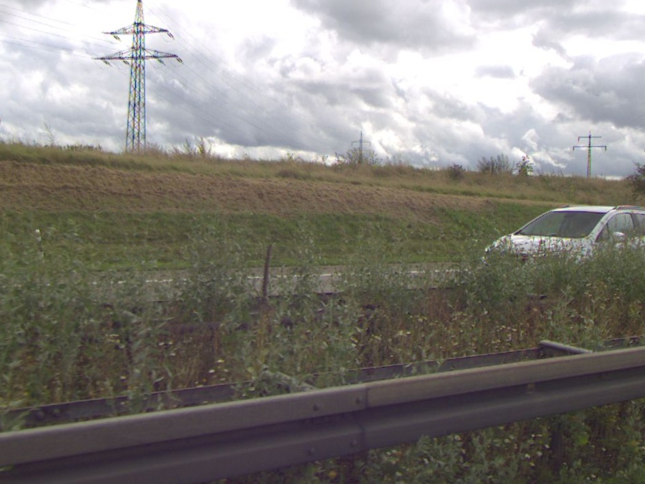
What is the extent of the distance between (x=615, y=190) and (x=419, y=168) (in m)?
16.3

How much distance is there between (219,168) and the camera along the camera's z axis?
961 inches

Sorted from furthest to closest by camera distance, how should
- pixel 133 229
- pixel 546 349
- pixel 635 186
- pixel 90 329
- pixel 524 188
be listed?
pixel 635 186
pixel 524 188
pixel 133 229
pixel 546 349
pixel 90 329

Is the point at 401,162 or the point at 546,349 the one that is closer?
the point at 546,349

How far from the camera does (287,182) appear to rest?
82.0 ft

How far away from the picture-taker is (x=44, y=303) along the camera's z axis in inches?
130

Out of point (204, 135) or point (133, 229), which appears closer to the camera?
point (133, 229)

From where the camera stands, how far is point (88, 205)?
63.7ft

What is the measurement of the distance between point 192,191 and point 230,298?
1767 cm

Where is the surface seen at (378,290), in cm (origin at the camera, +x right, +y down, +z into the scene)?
(44, 37, 560)

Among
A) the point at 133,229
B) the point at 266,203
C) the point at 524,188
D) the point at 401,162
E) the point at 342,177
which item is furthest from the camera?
the point at 401,162

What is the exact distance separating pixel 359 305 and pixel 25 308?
257 centimetres

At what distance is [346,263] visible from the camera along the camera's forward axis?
19.4ft

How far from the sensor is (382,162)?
36.2 metres

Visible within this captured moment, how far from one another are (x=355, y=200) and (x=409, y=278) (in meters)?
20.1

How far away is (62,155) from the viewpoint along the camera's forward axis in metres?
21.0

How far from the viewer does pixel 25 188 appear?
18919 mm

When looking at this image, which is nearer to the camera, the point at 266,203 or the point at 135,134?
the point at 266,203

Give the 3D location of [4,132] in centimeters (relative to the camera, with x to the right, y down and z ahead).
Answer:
(-1162, -384, 2402)

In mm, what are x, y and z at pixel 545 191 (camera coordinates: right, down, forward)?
(10967, -2434, 35165)

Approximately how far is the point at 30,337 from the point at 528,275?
5.26m

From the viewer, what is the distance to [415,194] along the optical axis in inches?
1105

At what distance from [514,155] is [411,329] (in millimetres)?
40749
